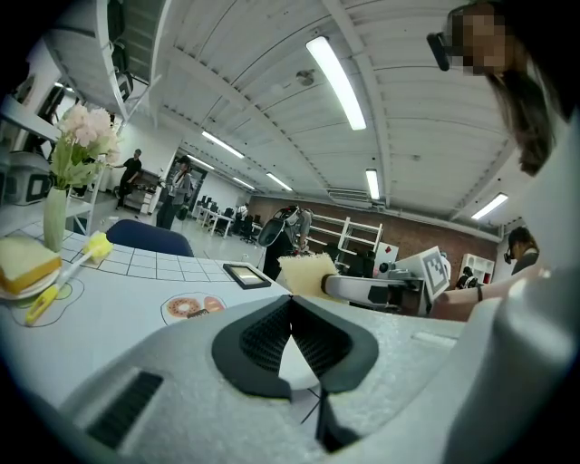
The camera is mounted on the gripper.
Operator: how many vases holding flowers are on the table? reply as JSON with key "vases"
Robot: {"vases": 1}
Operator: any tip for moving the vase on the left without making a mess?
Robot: Keep upright, grip gently, move slowly
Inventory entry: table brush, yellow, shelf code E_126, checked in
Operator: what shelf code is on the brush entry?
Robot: The shelf code is E_126.
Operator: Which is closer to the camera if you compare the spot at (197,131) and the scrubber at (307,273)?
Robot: the scrubber at (307,273)
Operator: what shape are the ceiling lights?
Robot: Long, narrow rectangles
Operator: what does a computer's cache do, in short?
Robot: Keeps often-used data quick to reach
